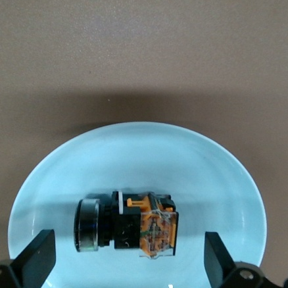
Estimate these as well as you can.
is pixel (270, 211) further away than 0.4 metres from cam No.
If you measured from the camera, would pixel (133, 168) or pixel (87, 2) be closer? Pixel (87, 2).
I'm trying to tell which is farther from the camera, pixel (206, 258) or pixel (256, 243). Pixel (256, 243).
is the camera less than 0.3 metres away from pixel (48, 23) Yes.
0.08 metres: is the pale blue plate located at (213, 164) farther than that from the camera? Yes.
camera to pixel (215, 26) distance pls 0.163 metres.
